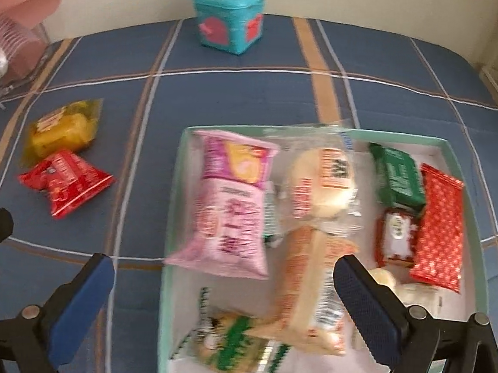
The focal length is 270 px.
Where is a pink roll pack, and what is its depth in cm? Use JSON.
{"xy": [225, 244], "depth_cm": 15.5}
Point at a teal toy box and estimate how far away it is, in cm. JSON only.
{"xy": [229, 8], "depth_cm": 27.3}
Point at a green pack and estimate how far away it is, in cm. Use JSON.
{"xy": [400, 186], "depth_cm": 18.5}
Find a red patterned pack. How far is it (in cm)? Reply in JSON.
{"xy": [440, 230], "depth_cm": 16.6}
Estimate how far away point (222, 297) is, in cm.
19.1
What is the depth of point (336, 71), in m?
0.307
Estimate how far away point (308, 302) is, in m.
0.141
